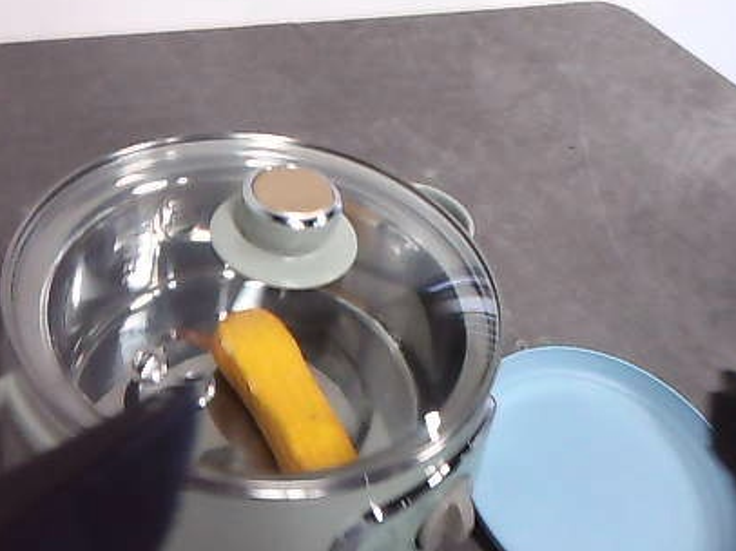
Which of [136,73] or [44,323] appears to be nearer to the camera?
[44,323]

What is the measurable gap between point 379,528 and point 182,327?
194 millimetres

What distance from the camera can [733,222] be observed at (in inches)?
31.37

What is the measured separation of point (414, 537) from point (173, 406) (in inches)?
11.87

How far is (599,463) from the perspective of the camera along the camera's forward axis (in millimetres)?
539

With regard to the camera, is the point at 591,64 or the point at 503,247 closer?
the point at 503,247

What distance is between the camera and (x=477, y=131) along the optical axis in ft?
2.703

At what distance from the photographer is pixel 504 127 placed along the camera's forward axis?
0.838 m

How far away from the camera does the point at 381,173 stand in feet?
1.679

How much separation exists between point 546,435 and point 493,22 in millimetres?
638

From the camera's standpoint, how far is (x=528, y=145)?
82.3 cm

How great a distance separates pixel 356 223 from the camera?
1.666 ft

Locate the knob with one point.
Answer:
(285, 218)

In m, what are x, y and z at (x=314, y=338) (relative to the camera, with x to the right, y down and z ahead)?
(-0.033, 0.039, 0.528)

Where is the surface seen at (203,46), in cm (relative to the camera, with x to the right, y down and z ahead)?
(-16.3, -23.0, 83.7)

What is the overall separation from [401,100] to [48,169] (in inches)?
13.47

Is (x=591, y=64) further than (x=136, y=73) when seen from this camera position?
Yes

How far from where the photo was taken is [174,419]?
0.124 metres
